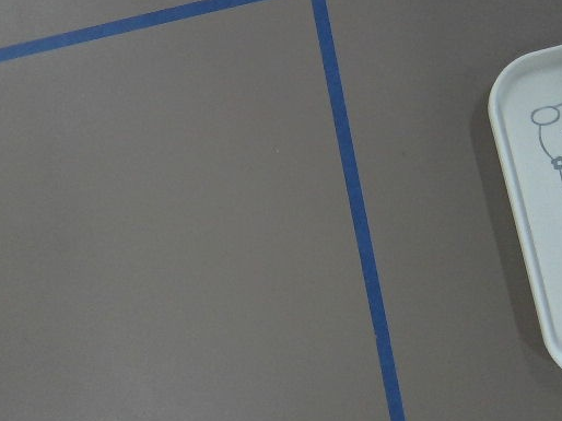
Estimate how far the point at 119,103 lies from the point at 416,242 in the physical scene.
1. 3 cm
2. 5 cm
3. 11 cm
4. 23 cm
4.

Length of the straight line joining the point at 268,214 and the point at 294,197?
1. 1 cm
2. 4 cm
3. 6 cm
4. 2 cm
4.

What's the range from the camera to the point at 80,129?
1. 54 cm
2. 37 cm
2.

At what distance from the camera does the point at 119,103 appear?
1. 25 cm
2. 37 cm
2.

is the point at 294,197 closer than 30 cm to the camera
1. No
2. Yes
1.

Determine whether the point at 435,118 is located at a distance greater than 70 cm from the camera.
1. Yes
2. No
2.

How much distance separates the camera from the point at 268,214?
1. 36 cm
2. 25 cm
1.

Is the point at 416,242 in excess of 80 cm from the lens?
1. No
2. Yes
1.

